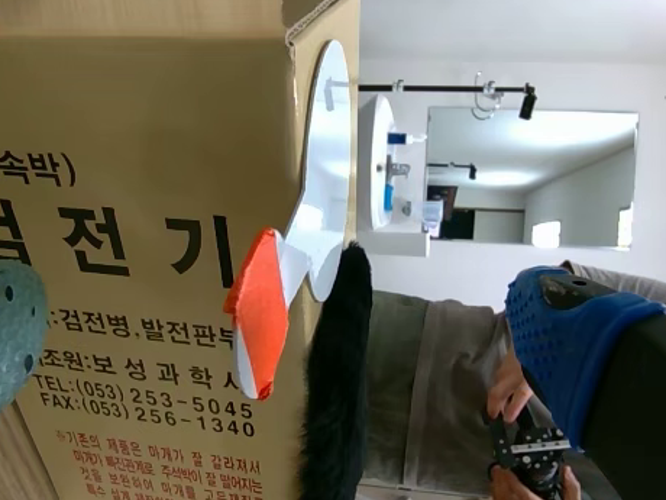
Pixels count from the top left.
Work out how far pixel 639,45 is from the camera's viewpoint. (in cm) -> 212.3 cm.
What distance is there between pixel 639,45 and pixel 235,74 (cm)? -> 243.3 cm.
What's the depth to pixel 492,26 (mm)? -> 2069 mm.
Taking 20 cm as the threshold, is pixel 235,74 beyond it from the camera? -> Nope.
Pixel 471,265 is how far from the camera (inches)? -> 96.3 in.
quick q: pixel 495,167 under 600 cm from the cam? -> Yep.
